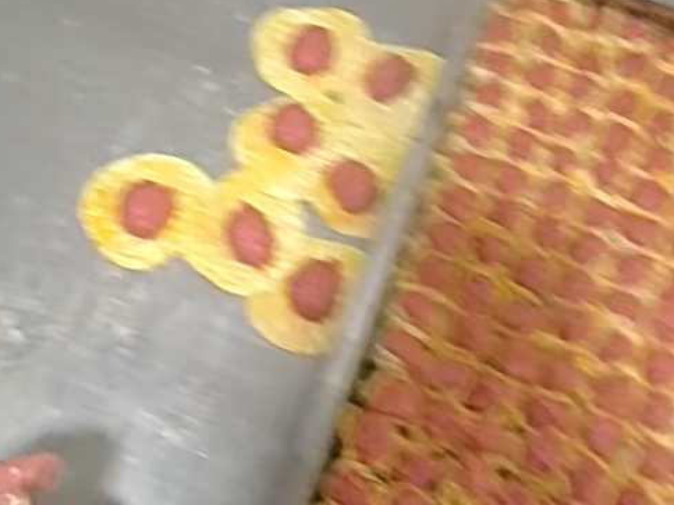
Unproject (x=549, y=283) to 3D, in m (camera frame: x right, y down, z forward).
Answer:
(0.128, 0.016, 0.600)

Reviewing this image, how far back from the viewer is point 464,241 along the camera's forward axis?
604 millimetres

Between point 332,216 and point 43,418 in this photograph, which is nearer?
point 43,418

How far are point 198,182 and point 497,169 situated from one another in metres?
0.199

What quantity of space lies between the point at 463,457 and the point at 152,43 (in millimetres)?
351

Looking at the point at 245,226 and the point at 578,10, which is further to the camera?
the point at 578,10

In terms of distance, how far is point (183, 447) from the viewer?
1.846ft

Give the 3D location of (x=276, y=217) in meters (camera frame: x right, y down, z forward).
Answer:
(-0.042, -0.024, 0.613)

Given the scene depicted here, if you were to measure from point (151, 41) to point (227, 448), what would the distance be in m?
0.294

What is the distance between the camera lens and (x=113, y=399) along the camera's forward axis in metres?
0.564

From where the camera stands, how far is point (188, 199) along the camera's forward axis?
0.611m

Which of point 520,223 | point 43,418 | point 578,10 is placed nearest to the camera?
point 43,418

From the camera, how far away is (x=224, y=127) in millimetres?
634

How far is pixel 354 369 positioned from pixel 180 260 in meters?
0.135

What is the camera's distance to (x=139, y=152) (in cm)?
61.9

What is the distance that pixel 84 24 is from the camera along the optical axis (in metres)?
0.647

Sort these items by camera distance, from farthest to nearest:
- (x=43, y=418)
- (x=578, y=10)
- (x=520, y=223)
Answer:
(x=578, y=10), (x=520, y=223), (x=43, y=418)

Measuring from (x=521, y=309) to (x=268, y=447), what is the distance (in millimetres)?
175

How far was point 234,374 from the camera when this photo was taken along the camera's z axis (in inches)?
22.89

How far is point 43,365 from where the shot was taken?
0.566 metres

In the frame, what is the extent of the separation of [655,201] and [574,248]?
0.072 m

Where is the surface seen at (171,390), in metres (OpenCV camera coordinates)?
(-0.103, 0.082, 0.572)
